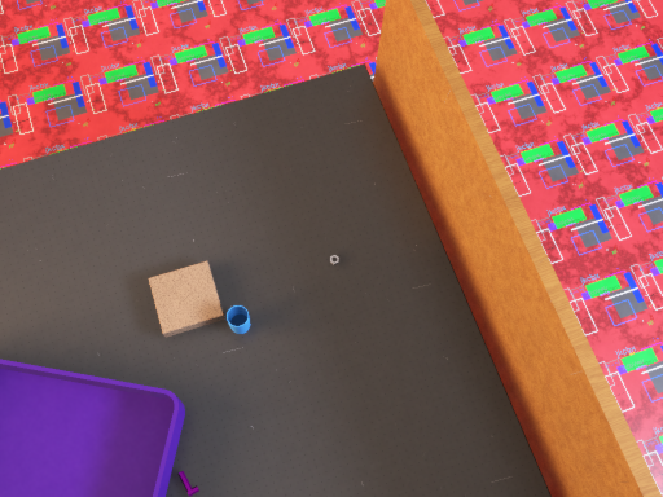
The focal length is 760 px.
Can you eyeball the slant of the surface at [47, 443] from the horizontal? 0 degrees
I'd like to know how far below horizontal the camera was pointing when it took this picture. 70 degrees
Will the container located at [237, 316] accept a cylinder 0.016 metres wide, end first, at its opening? yes
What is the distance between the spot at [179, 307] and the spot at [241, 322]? 0.092 metres
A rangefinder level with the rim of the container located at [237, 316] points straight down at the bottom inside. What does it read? 0.040 metres
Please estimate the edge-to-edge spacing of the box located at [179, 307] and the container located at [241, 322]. 0.009 metres
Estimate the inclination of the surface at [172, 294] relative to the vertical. 90 degrees
